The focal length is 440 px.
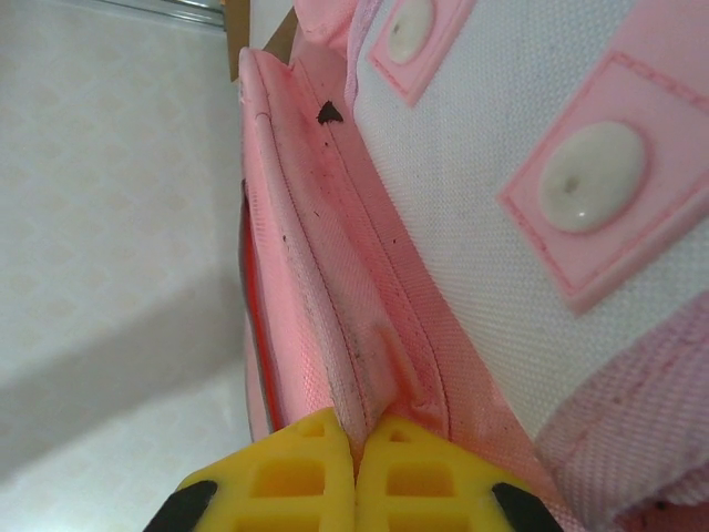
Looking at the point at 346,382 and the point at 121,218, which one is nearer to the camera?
the point at 346,382

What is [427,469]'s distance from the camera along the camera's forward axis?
2.79 inches

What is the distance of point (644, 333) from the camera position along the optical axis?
0.063m

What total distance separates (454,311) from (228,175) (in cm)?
62.2

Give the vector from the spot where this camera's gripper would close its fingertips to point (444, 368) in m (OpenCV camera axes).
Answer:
(0.021, -0.013, 0.009)

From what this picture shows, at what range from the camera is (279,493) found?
0.071 meters

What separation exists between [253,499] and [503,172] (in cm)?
7.2

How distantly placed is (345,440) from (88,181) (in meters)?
0.617

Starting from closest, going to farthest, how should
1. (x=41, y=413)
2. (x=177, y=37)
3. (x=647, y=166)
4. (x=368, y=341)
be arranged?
(x=647, y=166)
(x=368, y=341)
(x=41, y=413)
(x=177, y=37)

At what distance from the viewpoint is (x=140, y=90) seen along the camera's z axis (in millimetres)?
602

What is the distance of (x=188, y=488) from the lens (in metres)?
0.062

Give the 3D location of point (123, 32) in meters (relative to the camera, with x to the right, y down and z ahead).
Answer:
(-0.316, -0.325, 0.592)

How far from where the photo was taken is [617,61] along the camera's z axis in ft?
0.219

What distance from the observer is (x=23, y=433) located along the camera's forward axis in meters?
0.521

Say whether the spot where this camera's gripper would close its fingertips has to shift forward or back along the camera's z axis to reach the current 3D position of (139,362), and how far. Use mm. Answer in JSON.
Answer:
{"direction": "forward", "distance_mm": 498}

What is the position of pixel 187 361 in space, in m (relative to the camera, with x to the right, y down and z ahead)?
(-0.240, 0.133, 0.625)

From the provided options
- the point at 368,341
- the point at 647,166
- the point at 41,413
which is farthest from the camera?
the point at 41,413

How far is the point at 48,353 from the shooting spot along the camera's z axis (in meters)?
0.536

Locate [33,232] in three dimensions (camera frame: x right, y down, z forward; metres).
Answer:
(-0.396, -0.046, 0.533)

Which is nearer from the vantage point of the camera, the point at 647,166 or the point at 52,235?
the point at 647,166

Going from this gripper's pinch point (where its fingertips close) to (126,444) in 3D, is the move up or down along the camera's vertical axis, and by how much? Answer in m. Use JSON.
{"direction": "down", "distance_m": 0.200}

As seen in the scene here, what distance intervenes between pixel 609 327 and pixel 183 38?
72.6 cm

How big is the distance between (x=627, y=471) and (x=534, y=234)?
0.041 m

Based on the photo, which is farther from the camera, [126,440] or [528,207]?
[126,440]

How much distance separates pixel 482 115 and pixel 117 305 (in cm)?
60.2

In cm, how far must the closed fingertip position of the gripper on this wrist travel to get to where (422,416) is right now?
1.5

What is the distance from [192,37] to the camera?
640 mm
